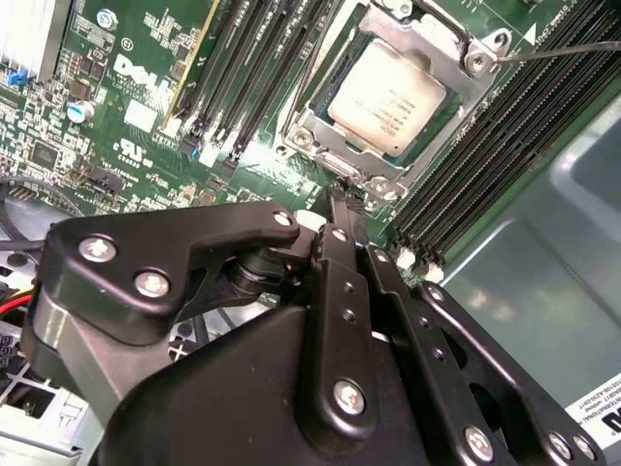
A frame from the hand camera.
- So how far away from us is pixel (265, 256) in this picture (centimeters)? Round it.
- approx. 11 centimeters
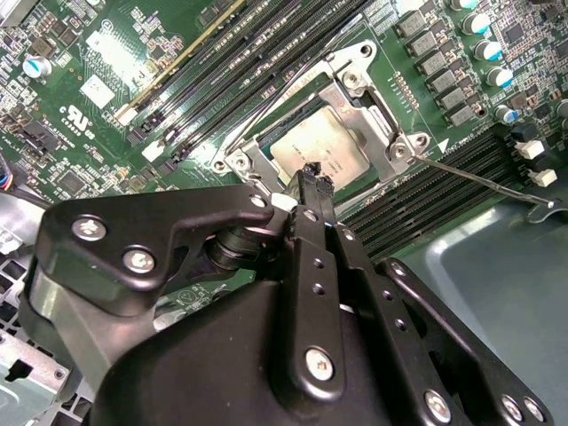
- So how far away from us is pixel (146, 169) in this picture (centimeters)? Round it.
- approx. 19 centimeters
